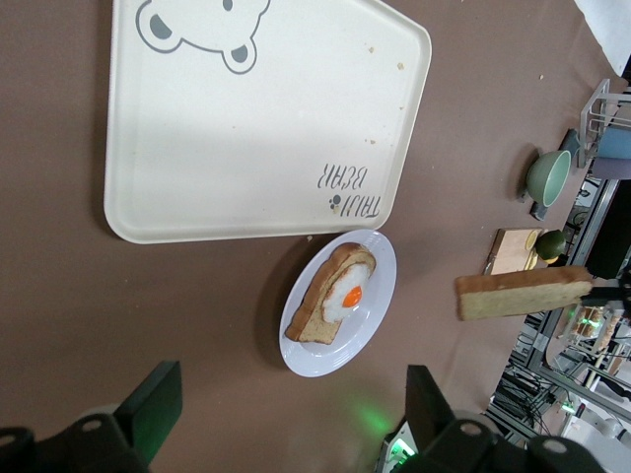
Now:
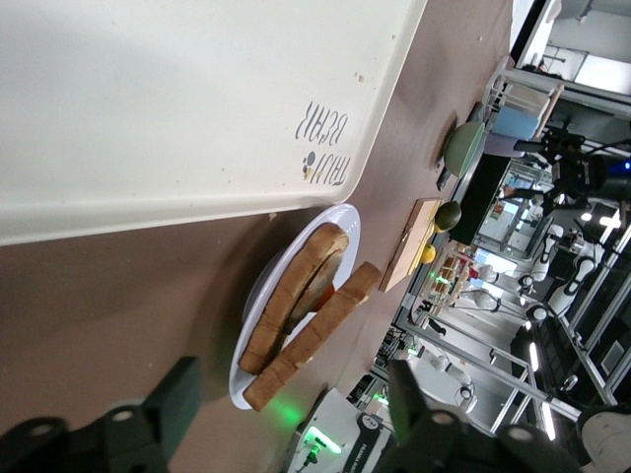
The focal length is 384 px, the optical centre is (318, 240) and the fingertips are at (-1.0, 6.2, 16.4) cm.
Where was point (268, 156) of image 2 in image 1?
[297, 200]
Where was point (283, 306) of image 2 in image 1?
[313, 297]
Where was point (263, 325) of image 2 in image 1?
[302, 309]
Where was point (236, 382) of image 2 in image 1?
[284, 346]
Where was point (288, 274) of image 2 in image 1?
[317, 276]
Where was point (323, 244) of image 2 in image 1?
[341, 256]
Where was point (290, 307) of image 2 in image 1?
[318, 298]
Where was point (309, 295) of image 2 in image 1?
[334, 290]
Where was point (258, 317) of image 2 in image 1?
[298, 304]
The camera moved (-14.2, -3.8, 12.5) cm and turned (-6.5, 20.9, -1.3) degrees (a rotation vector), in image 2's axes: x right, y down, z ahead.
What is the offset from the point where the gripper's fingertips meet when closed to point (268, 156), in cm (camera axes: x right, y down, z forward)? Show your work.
In image 1: (297, 200)
Lens distortion: small
Without the rotation = (297, 200) rotated by (6.5, -20.9, 1.3) degrees = (146, 147)
Shift in x = 146 - 268 = -122 px
Pixels from centre = 146 - 318 = -172 px
Depth = (focal length * move right - pixels from centre * move ahead) / shift = (384 * (-14.2) - (-172) * 12.5) / (-122) = (-5452.8 - (-2150)) / (-122) = -3302.8 / (-122) = 27.1 cm
Right of the camera = (x - centre x) * depth / focal length = (268 - 318) * 27.1 / 384 = -3.5 cm
Down from the camera = (y - centre y) * depth / focal length = (156 - 240) * 27.1 / 384 = -5.9 cm
Offset = (right, down, depth) - fingertips = (-3.5, -5.9, 27.1) - (-1.0, 6.2, 16.4) = (-2.5, -12.1, 10.7) cm
If I closed now, would that point be between the fingertips? no
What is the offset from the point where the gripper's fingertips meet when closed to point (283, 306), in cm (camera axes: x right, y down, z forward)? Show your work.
In image 1: (313, 297)
Lens distortion: small
Without the rotation = (313, 297) rotated by (6.5, -20.9, 1.3) degrees = (165, 253)
Shift in x = 165 - 283 = -118 px
Pixels from centre = 165 - 318 = -153 px
Depth = (focal length * move right - pixels from centre * move ahead) / shift = (384 * (-14.2) - (-153) * 12.5) / (-118) = (-5452.8 - (-1912.5)) / (-118) = -3540.3 / (-118) = 30.0 cm
Right of the camera = (x - centre x) * depth / focal length = (283 - 318) * 30.0 / 384 = -2.7 cm
Down from the camera = (y - centre y) * depth / focal length = (306 - 240) * 30.0 / 384 = 5.2 cm
Offset = (right, down, depth) - fingertips = (-2.7, 5.2, 30.0) - (-1.0, 6.2, 16.4) = (-1.7, -1.0, 13.6) cm
If I closed now, would that point be between the fingertips? no
